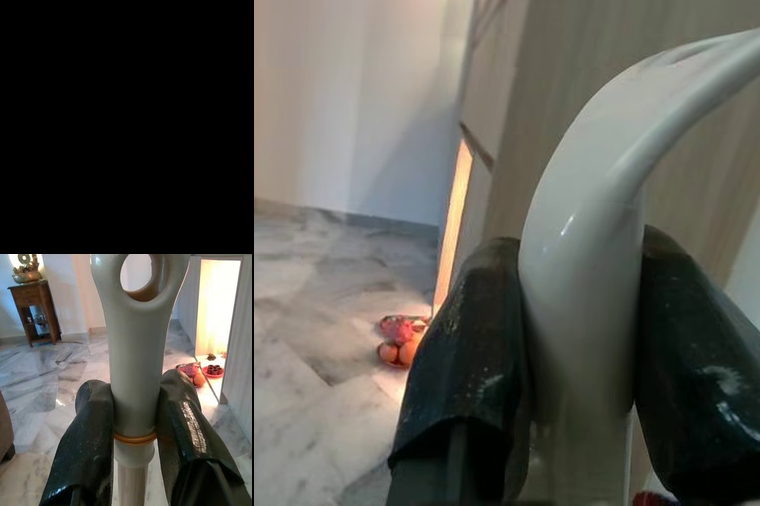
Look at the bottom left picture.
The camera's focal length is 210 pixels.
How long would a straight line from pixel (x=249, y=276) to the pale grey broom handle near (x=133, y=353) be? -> 100.0 cm
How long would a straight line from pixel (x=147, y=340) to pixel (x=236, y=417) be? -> 112.8 cm
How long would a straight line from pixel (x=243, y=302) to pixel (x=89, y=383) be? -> 101.3 cm
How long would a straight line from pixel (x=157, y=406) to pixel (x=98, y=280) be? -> 5.3 cm
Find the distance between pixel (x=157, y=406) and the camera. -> 9.0 cm
